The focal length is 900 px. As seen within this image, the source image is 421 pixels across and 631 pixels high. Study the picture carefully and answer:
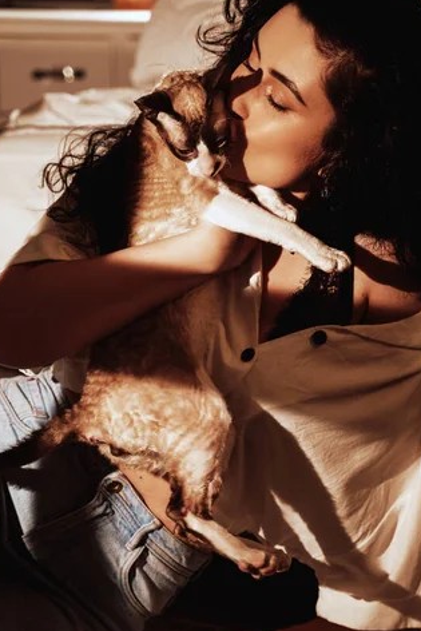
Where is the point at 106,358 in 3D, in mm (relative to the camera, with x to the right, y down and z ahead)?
(-107, 45, 926)

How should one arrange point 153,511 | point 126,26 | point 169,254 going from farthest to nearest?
point 126,26
point 153,511
point 169,254

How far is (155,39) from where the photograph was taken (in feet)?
7.83

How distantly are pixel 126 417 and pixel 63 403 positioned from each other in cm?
22

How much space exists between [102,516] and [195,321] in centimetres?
27

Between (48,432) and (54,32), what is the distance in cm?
295

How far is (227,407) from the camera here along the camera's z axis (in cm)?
100

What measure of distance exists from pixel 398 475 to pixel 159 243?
18.4 inches

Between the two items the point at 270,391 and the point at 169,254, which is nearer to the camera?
the point at 169,254

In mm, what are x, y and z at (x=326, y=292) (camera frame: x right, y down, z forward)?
(136, -27, 1059)

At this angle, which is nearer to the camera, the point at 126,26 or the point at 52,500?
the point at 52,500

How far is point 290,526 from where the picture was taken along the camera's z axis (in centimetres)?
114

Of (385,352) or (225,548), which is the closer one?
(225,548)

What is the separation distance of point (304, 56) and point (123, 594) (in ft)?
2.07

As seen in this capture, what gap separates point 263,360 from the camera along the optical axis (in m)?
1.05

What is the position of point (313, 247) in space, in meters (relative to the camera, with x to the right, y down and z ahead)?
(0.10, -0.06, 0.85)

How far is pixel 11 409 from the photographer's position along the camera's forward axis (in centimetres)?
112

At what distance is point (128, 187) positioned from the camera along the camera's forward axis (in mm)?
918

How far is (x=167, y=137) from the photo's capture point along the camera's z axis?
0.85 meters

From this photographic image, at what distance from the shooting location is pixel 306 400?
1.09 m

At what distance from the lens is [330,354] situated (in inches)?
41.9

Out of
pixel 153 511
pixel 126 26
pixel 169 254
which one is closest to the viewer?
pixel 169 254

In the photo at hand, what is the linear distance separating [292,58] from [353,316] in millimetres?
335
